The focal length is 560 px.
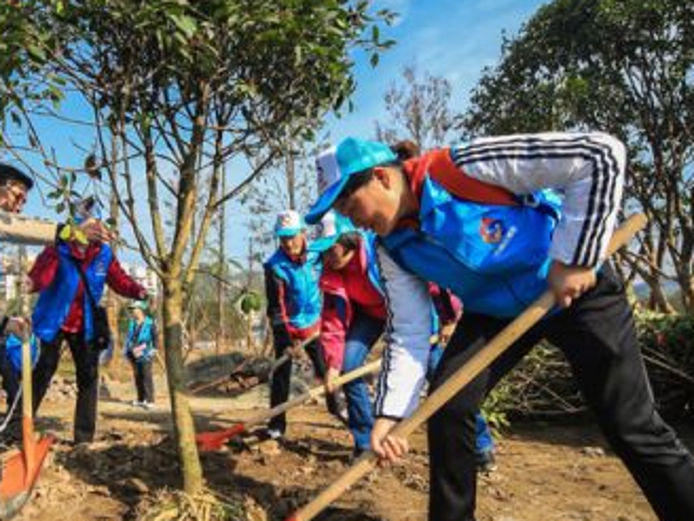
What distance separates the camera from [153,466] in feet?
12.3

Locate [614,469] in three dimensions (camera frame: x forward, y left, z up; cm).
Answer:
(417, -176, -143)

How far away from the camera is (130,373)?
15516mm

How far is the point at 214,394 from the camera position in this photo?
35.3 feet

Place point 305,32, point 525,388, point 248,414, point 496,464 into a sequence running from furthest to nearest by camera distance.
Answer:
1. point 248,414
2. point 525,388
3. point 496,464
4. point 305,32

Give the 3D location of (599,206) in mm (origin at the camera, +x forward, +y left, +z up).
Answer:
(1977, -771, 163)

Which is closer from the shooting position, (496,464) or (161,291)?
(161,291)

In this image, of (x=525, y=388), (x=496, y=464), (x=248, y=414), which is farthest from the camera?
(x=248, y=414)

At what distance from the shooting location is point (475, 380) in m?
2.45

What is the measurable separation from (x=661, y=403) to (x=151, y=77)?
17.0 ft

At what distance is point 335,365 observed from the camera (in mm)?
4267

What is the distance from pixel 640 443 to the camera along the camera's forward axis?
6.97 ft

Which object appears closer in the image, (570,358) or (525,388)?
(570,358)

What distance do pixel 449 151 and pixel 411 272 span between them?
553 millimetres

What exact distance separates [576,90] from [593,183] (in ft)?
29.6

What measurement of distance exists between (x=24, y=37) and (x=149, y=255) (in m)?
1.18

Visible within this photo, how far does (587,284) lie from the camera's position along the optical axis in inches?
81.5

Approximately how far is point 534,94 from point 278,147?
8.86 metres

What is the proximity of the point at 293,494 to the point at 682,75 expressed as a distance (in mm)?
9592

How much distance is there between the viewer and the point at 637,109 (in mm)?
10657

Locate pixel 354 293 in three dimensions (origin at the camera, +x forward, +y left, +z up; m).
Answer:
(4.25, -0.02, -0.25)

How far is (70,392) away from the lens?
952cm

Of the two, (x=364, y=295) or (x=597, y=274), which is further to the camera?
(x=364, y=295)
